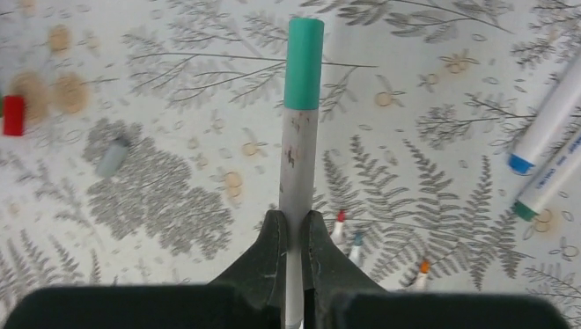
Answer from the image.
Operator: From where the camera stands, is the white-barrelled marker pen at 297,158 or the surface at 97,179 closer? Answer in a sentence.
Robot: The white-barrelled marker pen at 297,158 is nearer.
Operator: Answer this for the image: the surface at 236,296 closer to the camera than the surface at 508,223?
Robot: yes
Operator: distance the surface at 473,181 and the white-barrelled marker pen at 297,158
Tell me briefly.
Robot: About 4.9 inches apart.
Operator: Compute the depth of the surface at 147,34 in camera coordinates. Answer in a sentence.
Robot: It's roughly 10.0 inches from the lens.
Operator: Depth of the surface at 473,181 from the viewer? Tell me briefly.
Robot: 8.2 inches from the camera.
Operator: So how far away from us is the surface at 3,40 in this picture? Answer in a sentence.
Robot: Its depth is about 11.5 inches.
